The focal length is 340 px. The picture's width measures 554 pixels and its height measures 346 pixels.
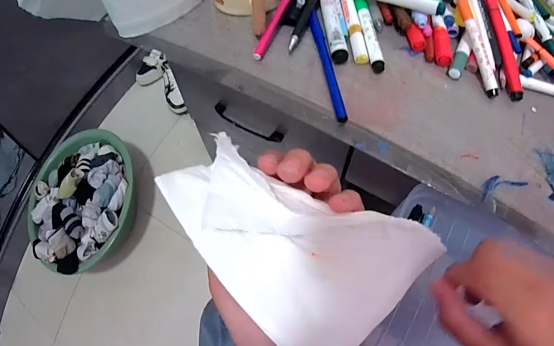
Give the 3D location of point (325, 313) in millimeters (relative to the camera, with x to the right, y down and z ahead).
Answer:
(25, 79, 178)

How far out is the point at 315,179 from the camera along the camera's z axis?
0.174 metres

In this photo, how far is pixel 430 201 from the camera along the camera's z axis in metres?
0.318

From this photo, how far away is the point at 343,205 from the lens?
0.580ft

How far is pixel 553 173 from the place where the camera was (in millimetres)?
232

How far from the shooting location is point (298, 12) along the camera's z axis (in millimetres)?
306

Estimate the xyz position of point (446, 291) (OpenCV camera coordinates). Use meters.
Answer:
(0.097, 0.070, 0.170)

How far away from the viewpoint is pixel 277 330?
17.1 cm

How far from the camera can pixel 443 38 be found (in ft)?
0.948

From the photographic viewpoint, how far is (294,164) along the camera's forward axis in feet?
0.588

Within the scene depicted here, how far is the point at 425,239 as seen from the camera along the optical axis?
18.9 centimetres

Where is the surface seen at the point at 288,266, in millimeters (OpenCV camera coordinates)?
(5, 53, 190)
